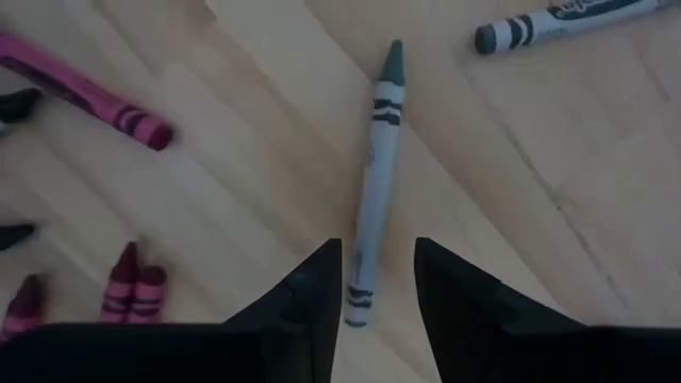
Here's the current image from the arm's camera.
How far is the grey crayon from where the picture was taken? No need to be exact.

0.11 meters

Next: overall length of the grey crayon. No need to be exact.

0.09 meters

